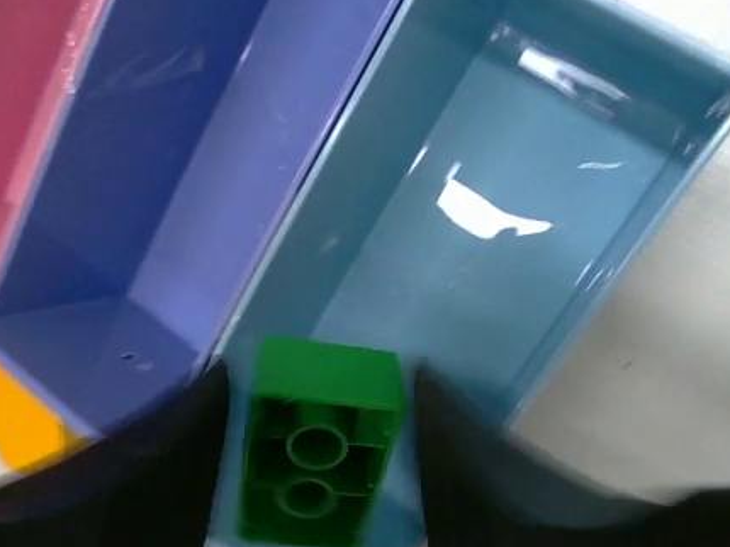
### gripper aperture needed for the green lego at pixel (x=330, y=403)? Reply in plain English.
The true width of the green lego at pixel (x=330, y=403) is 3.0 centimeters.

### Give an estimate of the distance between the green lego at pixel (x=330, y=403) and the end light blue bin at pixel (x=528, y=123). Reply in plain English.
The real-world distance between the green lego at pixel (x=330, y=403) and the end light blue bin at pixel (x=528, y=123) is approximately 12.2 centimeters.

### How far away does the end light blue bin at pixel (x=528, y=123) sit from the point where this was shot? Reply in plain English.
From where the picture was taken, the end light blue bin at pixel (x=528, y=123) is about 20.9 centimeters away.

